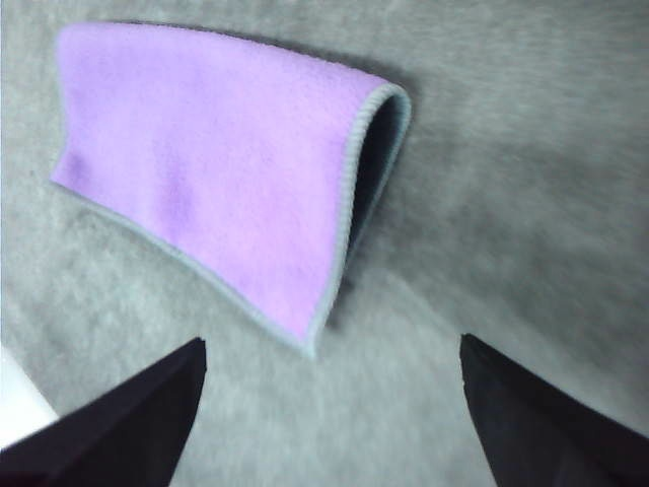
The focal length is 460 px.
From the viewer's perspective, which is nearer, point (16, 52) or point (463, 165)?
point (463, 165)

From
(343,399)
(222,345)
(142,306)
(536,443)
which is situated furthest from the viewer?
(142,306)

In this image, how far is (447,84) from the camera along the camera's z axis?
0.16 m

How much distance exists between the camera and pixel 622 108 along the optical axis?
0.435 ft

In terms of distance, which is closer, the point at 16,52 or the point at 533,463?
the point at 533,463

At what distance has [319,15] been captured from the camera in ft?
0.66

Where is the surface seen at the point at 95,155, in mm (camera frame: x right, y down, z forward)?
(-149, -54, 289)

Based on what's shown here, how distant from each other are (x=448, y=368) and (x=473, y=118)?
87mm

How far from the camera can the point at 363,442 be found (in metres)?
0.18

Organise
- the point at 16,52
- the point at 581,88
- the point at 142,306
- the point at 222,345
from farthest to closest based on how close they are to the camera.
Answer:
the point at 16,52
the point at 142,306
the point at 222,345
the point at 581,88

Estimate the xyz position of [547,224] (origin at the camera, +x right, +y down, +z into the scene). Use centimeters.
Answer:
(6.6, -0.5, 14.3)

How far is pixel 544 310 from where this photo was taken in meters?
0.14

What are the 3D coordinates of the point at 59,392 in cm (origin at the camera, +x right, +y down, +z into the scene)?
(-19.6, 10.8, 33.0)

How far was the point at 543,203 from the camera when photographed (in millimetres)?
144

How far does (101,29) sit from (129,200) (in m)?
0.10

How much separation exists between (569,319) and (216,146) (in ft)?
0.55

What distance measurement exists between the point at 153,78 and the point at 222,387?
168mm

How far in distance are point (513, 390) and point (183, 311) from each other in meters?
0.20

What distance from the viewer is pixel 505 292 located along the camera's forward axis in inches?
5.89

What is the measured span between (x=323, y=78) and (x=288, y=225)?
0.06 m

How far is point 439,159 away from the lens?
0.541 feet

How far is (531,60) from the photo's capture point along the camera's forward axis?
0.15 metres
